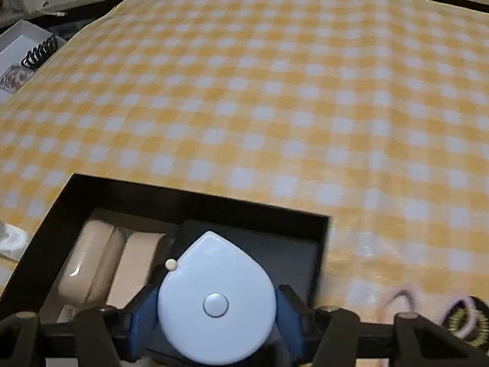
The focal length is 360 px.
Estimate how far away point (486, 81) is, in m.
0.322
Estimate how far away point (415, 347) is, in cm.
6.8
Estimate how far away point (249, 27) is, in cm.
44.5
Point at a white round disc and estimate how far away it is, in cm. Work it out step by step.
Location: (218, 299)
Endpoints: (173, 269), (262, 344)
Size in pixels = sqrt((262 - 173)^2 + (344 - 269)^2) = 116 px
Actual size ≈ 4.4 cm
Depth = focal length * actual size / size in pixels = 360 * 4.4 / 116 = 13.7 cm
